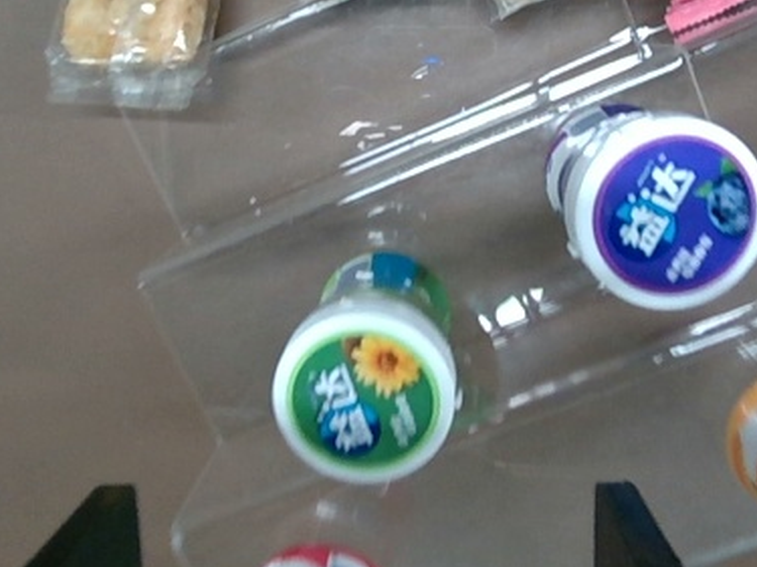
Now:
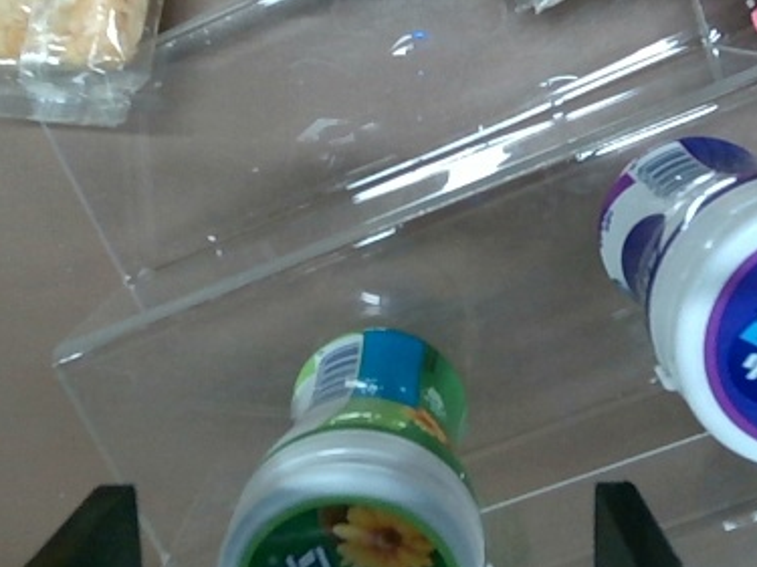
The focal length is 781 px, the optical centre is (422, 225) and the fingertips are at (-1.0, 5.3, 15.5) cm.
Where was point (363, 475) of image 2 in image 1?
[370, 318]
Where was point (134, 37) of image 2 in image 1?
[195, 42]
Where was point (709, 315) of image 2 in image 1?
[594, 201]
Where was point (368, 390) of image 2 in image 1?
[375, 280]
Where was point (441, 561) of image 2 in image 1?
[424, 376]
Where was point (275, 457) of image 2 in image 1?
[310, 316]
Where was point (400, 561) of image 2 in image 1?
[397, 376]
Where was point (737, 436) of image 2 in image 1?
[619, 284]
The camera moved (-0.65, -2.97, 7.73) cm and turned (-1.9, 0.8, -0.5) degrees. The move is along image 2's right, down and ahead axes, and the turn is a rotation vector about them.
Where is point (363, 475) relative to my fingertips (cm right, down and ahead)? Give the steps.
Same point in image 1: (370, 318)
Lens distortion: small
Corrected for the turn = (370, 318) rotated by (1.9, -0.8, 0.5) degrees = (359, 291)
Disparity in y = 291 - 475 = -184 px
Pixels from centre = 291 - 225 = 66 px
Depth = (focal length * move down - pixels from centre * move ahead) / disparity = (781 * (-2.97) - 66 * 7.73) / (-184) = (-2319.57 - 510.18) / (-184) = -2829.75 / (-184) = 15.4 cm
Right of the camera = (x - centre x) * depth / focal length = (363 - 422) * 15.4 / 781 = -1.2 cm
Down from the camera = (y - centre y) * depth / focal length = (475 - 225) * 15.4 / 781 = 4.9 cm
Offset = (right, down, depth) - fingertips = (-1.2, 4.9, 15.4) - (-1.0, 5.3, 15.5) = (-0.2, -0.4, -0.1) cm
If I closed now, would that point be between the fingertips? yes
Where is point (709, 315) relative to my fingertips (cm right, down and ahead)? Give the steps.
Same point in image 1: (594, 201)
Lens distortion: small
Corrected for the turn = (594, 201) rotated by (1.9, -0.8, 0.5) degrees = (583, 177)
Disparity in y = 177 - 315 = -138 px
Pixels from centre = 177 - 225 = -48 px
Depth = (focal length * move down - pixels from centre * move ahead) / disparity = (781 * (-2.97) - (-48) * 7.73) / (-138) = (-2319.57 - (-371.04)) / (-138) = -1948.53 / (-138) = 14.1 cm
Right of the camera = (x - centre x) * depth / focal length = (709 - 422) * 14.1 / 781 = 5.2 cm
Down from the camera = (y - centre y) * depth / focal length = (315 - 225) * 14.1 / 781 = 1.6 cm
Offset = (right, down, depth) - fingertips = (5.2, 1.6, 14.1) - (-1.0, 5.3, 15.5) = (6.2, -3.7, -1.4) cm
If I closed now, would that point be between the fingertips? no
